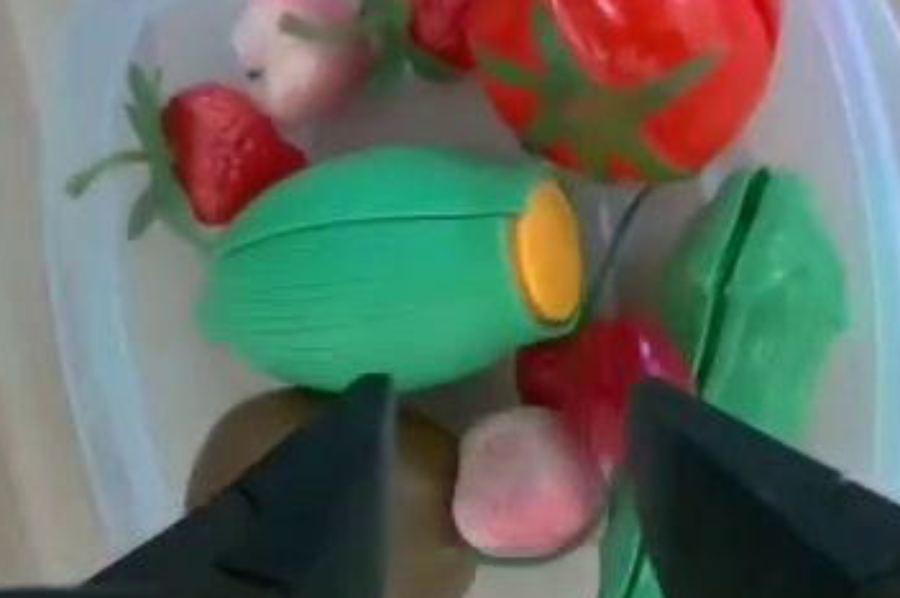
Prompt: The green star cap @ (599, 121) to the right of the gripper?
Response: Yes.

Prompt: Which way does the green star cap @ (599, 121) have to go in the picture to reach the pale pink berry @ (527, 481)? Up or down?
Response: Down.

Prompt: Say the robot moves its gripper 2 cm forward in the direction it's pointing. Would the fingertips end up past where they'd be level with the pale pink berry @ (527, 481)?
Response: No.

